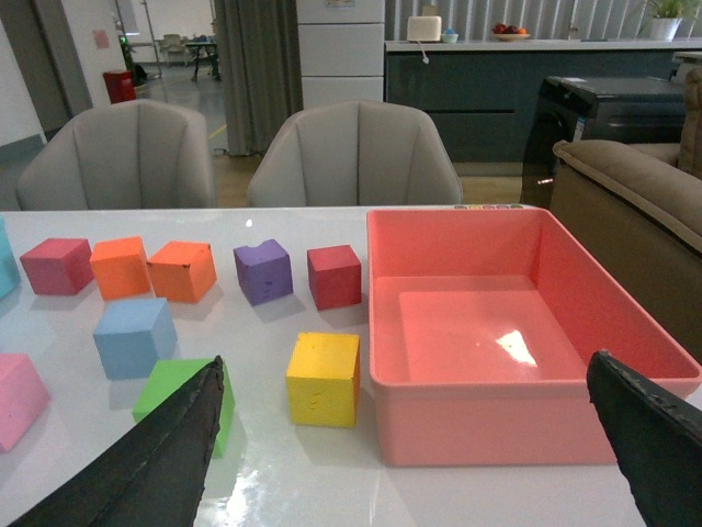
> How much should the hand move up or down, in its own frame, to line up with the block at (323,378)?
Go 201 mm down.
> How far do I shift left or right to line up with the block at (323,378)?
Around 34 mm left.
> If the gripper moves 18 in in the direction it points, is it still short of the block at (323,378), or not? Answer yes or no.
No.
